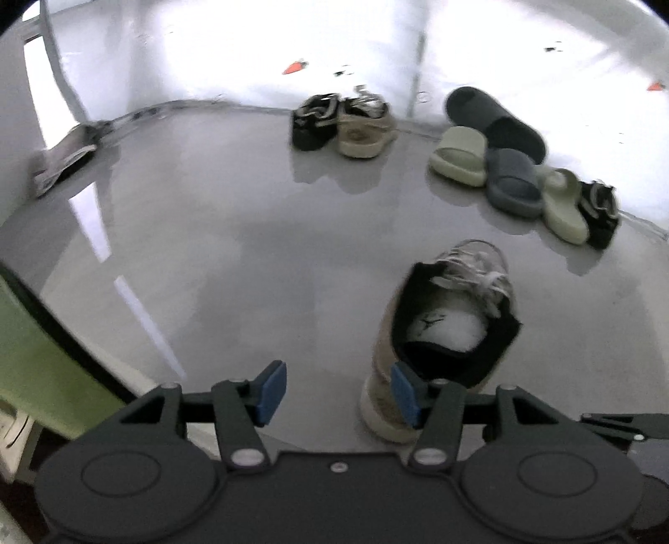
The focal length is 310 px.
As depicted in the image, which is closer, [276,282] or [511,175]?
[276,282]

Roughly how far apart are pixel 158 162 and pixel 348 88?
0.472m

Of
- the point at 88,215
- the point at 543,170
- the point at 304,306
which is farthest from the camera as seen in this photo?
the point at 543,170

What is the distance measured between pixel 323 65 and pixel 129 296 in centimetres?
66.4

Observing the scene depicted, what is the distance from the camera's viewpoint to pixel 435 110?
642 millimetres

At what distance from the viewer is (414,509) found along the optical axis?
44 mm

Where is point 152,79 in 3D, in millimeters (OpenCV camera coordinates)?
(-616, -675, 696)

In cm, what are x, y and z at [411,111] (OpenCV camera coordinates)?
(16.8, -42.7, 65.5)

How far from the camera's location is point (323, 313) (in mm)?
316

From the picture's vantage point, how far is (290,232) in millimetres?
394

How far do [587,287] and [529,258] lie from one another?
113mm

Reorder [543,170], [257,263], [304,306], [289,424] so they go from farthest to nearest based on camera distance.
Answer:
[543,170] → [257,263] → [304,306] → [289,424]

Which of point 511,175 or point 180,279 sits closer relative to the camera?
point 180,279

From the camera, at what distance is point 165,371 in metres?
0.257

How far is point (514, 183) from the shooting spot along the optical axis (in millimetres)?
460

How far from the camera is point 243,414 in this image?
7.6 centimetres

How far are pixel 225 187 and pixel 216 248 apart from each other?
149 millimetres

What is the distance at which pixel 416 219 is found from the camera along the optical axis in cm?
43.4

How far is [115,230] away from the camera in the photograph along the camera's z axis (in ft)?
1.260

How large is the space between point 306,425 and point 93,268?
14.09 inches

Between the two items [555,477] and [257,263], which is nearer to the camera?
[555,477]

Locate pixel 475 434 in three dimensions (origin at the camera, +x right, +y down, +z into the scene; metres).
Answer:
(0.118, 0.130, 0.236)

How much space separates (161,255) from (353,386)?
29.0cm
